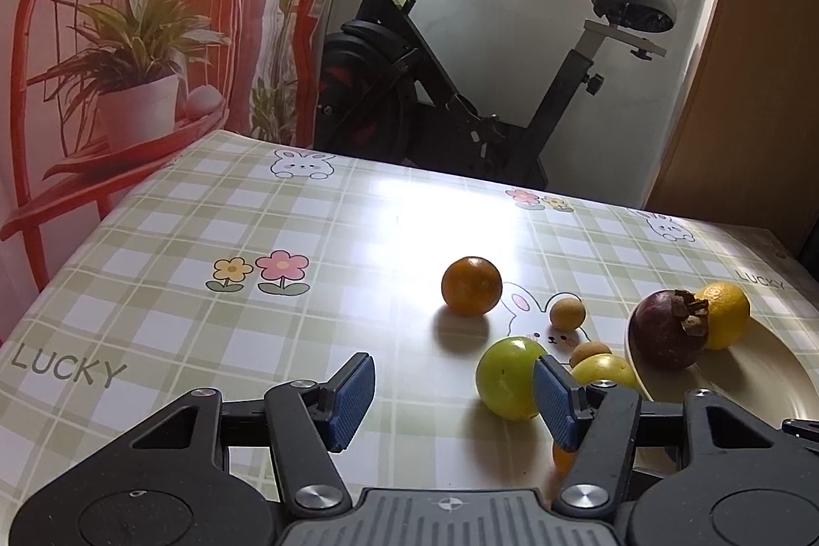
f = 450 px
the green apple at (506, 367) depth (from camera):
239 mm
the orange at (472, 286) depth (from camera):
306 mm
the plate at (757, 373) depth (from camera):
319 mm
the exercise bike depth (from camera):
1229 mm
